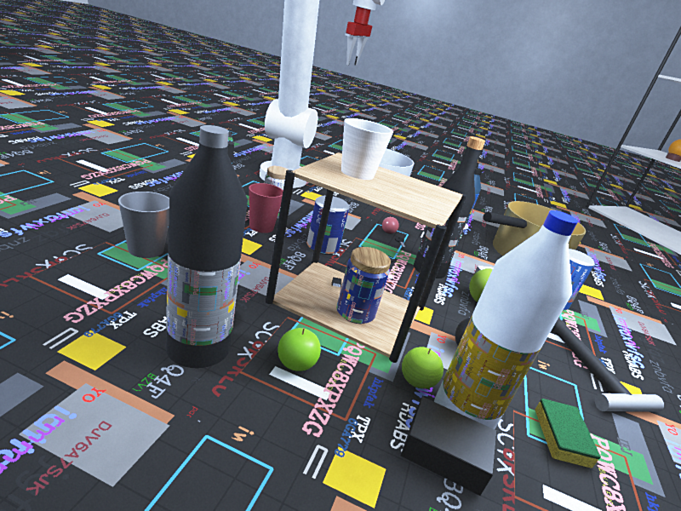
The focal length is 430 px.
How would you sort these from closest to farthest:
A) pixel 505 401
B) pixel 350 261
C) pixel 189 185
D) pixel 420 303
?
pixel 189 185, pixel 505 401, pixel 350 261, pixel 420 303

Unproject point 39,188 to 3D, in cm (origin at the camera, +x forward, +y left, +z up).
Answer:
(91.0, 64.1, 14.2)

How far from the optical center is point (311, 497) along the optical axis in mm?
455

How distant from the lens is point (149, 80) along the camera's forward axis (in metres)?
2.07

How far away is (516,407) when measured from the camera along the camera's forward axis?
642 mm

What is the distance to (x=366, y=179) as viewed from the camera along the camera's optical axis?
669 millimetres

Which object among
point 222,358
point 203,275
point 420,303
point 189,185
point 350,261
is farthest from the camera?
point 420,303

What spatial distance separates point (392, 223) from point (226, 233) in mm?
638

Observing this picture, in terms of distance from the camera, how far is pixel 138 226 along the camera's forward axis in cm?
73.0

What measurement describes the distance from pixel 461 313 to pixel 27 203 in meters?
0.89

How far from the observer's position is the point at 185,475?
0.45 m

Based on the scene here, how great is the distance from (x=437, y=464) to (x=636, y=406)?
390mm

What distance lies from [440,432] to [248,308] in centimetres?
35.7

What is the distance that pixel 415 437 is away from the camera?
503 mm

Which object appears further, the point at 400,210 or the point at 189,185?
the point at 400,210

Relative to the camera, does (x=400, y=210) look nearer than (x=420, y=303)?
Yes

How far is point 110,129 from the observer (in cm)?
133.6

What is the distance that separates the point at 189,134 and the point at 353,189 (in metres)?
1.04

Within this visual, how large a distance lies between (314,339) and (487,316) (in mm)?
234

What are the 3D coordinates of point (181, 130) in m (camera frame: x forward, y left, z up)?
(1.479, 0.549, 0.432)

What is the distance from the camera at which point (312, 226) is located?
2.988 ft

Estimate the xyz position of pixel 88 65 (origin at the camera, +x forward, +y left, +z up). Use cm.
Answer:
(207.1, 122.2, 92.1)
